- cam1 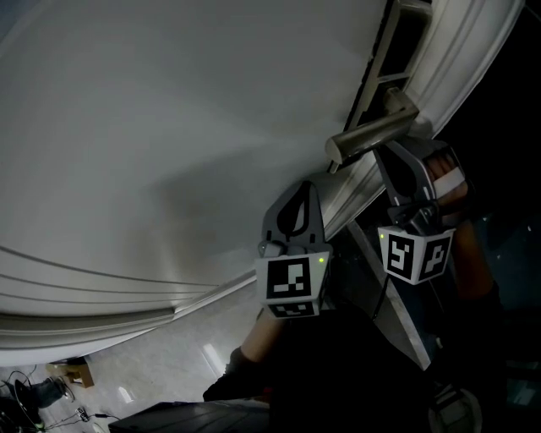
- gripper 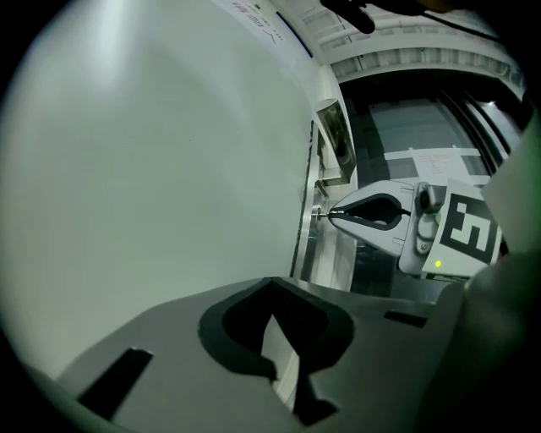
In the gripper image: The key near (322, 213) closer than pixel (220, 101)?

nope

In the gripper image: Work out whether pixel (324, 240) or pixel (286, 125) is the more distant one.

pixel (324, 240)

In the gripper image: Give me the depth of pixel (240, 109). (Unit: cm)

9.8 centimetres

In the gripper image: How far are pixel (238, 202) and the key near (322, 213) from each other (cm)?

14.7 centimetres

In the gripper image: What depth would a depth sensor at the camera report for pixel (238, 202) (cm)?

10.0 centimetres

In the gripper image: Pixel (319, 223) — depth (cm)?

19.5 centimetres

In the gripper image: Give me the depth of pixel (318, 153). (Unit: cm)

20.0 centimetres

